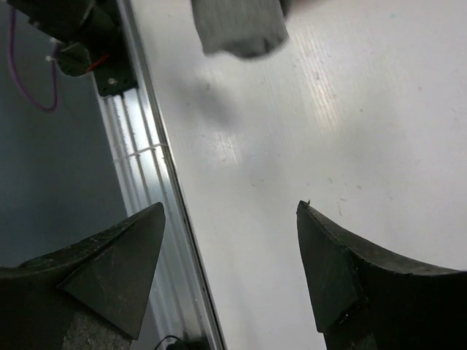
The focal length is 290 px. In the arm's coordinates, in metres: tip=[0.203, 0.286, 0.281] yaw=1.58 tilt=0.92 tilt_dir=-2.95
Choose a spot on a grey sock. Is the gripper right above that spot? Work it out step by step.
Grey sock: at (257, 32)
Where the gripper would land: (281, 190)
Gap right in the picture ≈ 0.016 m (measured parallel to the ground, though from here the point appears left of the landing spot)
Gap up in the picture ≈ 0.088 m
Picture right, in the arm's axes = (cos(yaw), sin(yaw)) = (cos(1.58), sin(1.58)) = (-0.009, 1.000)
Picture up, in the arm's axes = (-sin(yaw), cos(yaw)) = (-1.000, -0.009)
Move = gap right × picture right + gap up × picture up = 0.016 × (-0.009, 1.000) + 0.088 × (-1.000, -0.009) = (-0.088, 0.015) m
Goal = tip + move = (0.203, 0.286) + (-0.088, 0.015) = (0.115, 0.301) m
Length of the move = √((-0.088)² + 0.015²) = 0.089 m
Lined up (within 0.02 m)? 0.089 ≥ 0.02, so no
